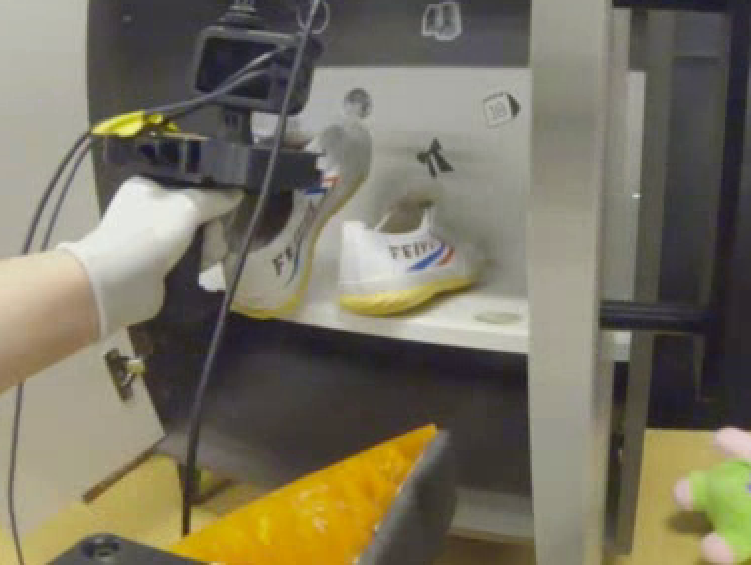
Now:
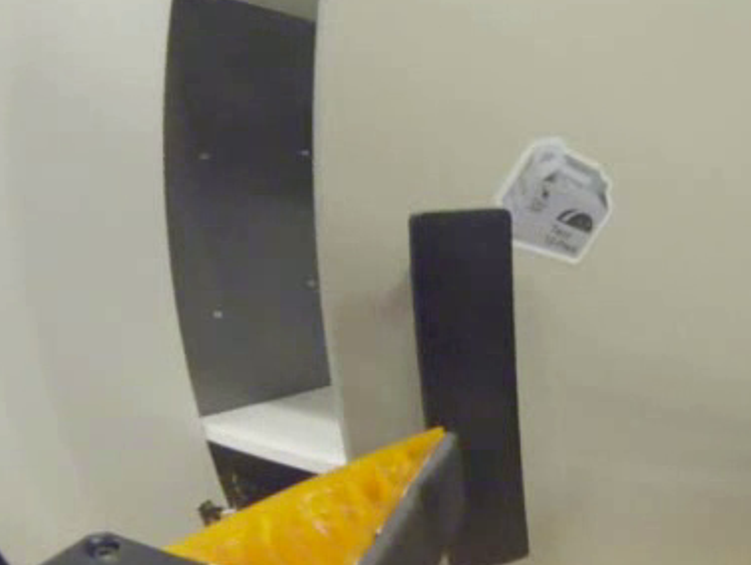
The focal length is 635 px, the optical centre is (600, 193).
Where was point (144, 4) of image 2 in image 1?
out of view
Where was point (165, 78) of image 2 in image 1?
out of view
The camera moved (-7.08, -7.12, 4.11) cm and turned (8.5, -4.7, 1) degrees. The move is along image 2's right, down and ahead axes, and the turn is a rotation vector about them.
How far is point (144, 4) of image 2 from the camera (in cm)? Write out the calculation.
In image 1: out of view, so can't triangulate
Depth by eye ≈ 37.7 cm
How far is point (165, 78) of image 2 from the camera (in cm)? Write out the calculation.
In image 1: out of view, so can't triangulate
Depth by eye ≈ 42.1 cm
